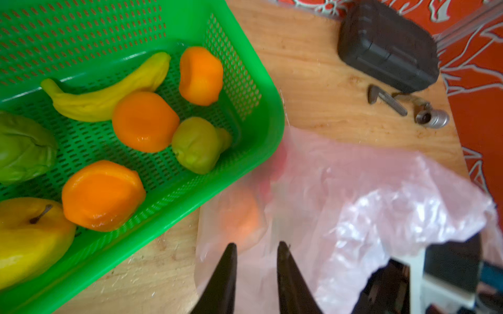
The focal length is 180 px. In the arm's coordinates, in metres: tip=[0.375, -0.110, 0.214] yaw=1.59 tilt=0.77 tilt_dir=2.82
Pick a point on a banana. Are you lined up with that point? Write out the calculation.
Banana: at (108, 89)
Where the gripper would land if lowered vertically: (215, 218)
Gap right in the image ≈ -0.147 m
Gap up in the image ≈ 0.156 m
Image right, in the arm's axes = (cos(yaw), sin(yaw)) = (cos(1.59), sin(1.59)) = (-0.019, 1.000)
Image up, in the arm's axes = (-sin(yaw), cos(yaw)) = (-1.000, -0.019)
Move = gap right × image right + gap up × image up = -0.147 × (-0.019, 1.000) + 0.156 × (-1.000, -0.019) = (-0.153, -0.150) m
New position = tip + move = (0.375, -0.110) + (-0.153, -0.150) = (0.222, -0.260) m
Length of the move = √((-0.153)² + (-0.150)²) = 0.214 m
Lined up (within 0.02 m)? 0.214 ≥ 0.02, so no
